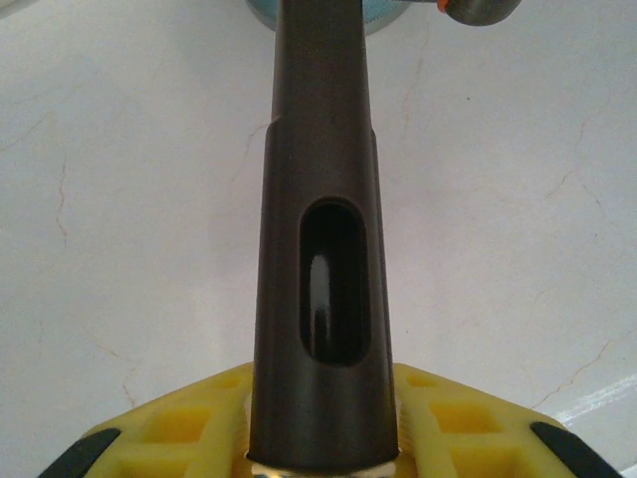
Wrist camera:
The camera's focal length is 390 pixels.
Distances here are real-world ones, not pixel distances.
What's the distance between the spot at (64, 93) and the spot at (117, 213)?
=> about 168 mm
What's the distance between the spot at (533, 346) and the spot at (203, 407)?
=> about 334 mm
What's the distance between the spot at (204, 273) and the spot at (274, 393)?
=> about 329 mm
